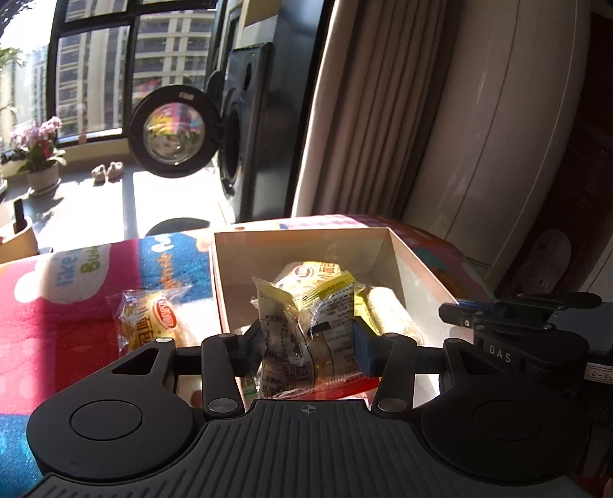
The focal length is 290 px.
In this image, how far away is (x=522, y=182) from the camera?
1.519ft

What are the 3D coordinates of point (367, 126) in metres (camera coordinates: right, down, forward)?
(0.127, -0.273, 0.567)

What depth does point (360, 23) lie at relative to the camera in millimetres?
416

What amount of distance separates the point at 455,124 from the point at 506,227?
26.3cm

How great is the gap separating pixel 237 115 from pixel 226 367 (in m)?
1.221

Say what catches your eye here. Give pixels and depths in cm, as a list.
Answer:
- printed snack packet (303, 330): 13.4 cm
- colourful play mat (77, 314): 19.8 cm

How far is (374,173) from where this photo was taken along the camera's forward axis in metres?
0.644

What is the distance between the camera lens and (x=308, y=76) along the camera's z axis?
0.541 meters

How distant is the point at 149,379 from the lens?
0.064 metres

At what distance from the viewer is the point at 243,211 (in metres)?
1.075

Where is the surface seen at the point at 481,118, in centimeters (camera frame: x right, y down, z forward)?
(36.7, -28.6, 47.7)

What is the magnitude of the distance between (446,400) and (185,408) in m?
0.063

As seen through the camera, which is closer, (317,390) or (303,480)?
(303,480)

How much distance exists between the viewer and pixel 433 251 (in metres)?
0.436

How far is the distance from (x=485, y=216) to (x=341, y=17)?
0.504 m

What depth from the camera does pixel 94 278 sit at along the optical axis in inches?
9.19

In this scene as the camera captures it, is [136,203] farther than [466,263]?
Yes

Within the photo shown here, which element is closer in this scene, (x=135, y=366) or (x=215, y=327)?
(x=135, y=366)
